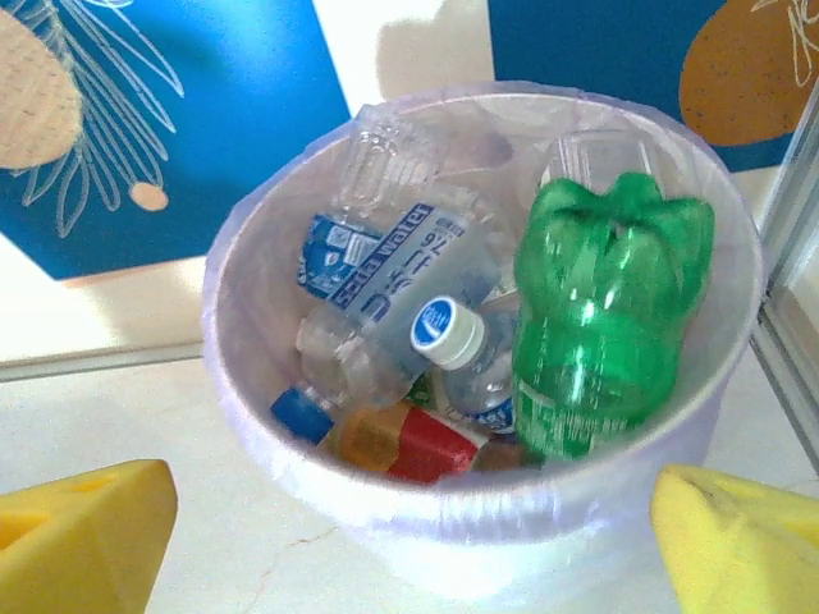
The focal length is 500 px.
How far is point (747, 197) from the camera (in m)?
0.491
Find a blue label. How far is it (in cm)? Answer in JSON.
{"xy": [397, 280], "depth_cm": 25.7}
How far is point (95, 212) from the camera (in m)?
0.517
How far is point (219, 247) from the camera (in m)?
0.277
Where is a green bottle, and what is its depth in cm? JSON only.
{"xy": [609, 320], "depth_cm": 15.9}
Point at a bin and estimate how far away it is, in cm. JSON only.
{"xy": [257, 424], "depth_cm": 20.4}
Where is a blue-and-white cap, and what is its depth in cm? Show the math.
Pixel: (445, 328)
Opposite edges: (416, 315), (479, 352)
Size in pixels = √((479 - 416)² + (352 - 315)²) = 73 px
Actual size ≈ 3.6 cm
Depth = focal length · actual size / size in pixels = 500 · 3.6 / 73 = 24.7 cm
